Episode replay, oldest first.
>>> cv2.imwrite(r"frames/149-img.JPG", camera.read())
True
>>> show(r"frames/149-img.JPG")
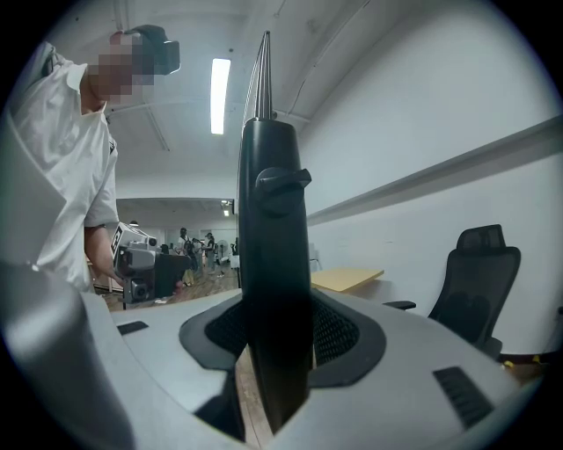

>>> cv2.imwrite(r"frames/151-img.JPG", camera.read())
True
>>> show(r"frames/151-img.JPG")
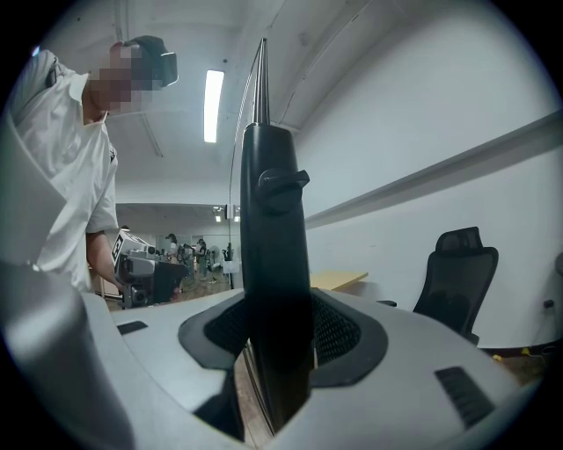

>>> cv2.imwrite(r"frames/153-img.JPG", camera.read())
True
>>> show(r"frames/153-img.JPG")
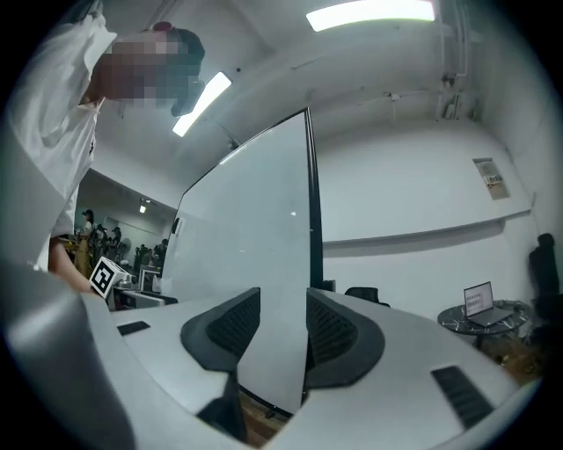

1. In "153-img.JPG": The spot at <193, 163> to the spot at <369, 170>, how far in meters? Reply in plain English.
Straight-line distance, the spot at <193, 163> to the spot at <369, 170>: 3.61 m.
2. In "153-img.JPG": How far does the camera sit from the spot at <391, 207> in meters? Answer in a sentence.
The camera sees the spot at <391, 207> at a depth of 1.17 m.
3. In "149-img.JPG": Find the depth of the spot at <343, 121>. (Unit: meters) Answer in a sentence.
The depth of the spot at <343, 121> is 1.40 m.
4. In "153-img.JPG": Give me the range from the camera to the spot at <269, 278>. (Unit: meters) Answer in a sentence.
Along the camera's viewing axis, the spot at <269, 278> is 0.22 m out.
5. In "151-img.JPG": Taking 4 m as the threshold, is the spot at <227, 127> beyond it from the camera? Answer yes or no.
No.
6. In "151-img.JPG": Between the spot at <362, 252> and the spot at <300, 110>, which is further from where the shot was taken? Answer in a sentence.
Given the spot at <300, 110> and the spot at <362, 252>, the farther one from the lens is the spot at <300, 110>.
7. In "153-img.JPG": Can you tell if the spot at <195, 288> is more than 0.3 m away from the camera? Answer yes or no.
Yes.
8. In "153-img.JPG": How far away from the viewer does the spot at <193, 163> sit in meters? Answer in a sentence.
The distance between the lens and the spot at <193, 163> is 2.75 m.
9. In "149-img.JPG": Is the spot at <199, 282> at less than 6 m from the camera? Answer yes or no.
Yes.
